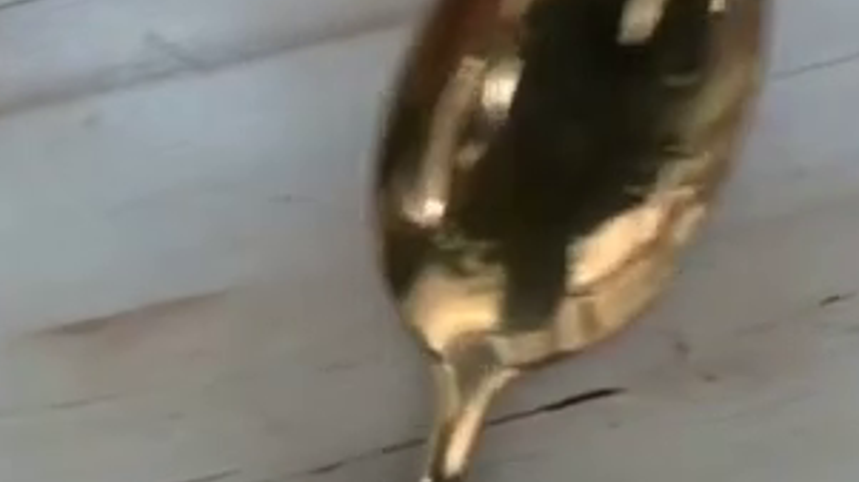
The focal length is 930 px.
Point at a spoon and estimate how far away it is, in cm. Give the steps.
Position in the image: (580, 78)
Opposite edges: (375, 212), (615, 331)
Size in pixels = √((615 - 375)² + (331 - 212)²) = 268 px
Physical size ≈ 2.7 cm
Depth = focal length · physical size / size in pixels = 930 · 2.7 / 268 = 9.4 cm
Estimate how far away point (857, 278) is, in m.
0.10
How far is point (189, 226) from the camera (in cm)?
10.2
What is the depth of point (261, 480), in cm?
10.7
